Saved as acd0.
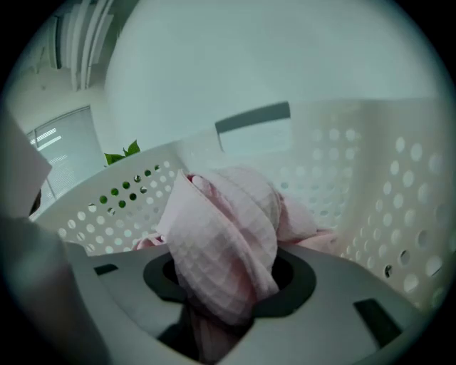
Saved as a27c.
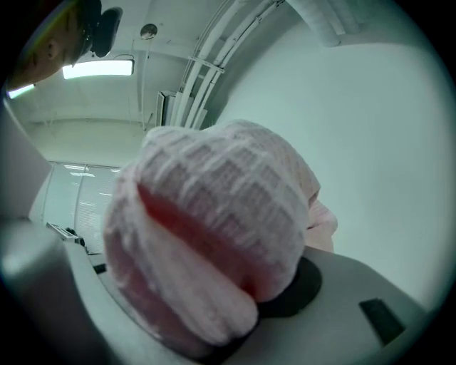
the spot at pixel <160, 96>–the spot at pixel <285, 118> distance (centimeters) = 170.6
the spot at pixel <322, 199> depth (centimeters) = 34.8
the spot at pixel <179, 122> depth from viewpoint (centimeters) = 151.2
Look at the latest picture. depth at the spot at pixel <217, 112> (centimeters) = 148.4
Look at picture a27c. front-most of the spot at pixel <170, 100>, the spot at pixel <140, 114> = spot at pixel <170, 100>
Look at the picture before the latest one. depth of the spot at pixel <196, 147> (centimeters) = 14.1
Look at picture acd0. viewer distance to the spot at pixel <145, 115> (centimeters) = 53.7
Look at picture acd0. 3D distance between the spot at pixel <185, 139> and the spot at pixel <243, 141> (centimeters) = 8.6
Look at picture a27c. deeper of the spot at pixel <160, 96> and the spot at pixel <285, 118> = spot at pixel <160, 96>
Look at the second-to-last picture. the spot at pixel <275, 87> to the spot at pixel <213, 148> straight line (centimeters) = 25.8
